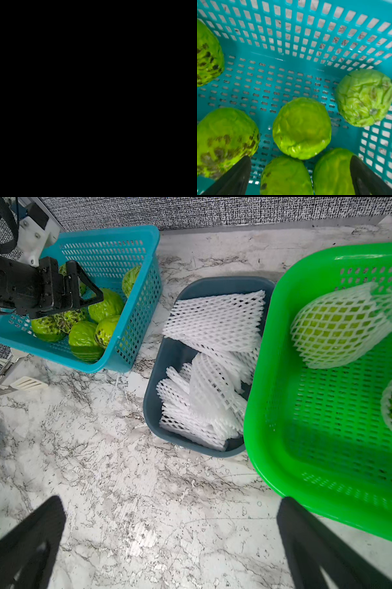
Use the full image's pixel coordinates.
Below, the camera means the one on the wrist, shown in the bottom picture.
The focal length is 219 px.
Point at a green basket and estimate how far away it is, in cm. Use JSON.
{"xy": [258, 414], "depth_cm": 23.6}
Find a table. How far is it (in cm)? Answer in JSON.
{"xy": [140, 486], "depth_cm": 36.6}
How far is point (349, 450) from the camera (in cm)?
27.0
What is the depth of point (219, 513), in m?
0.311
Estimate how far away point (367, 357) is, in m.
0.290
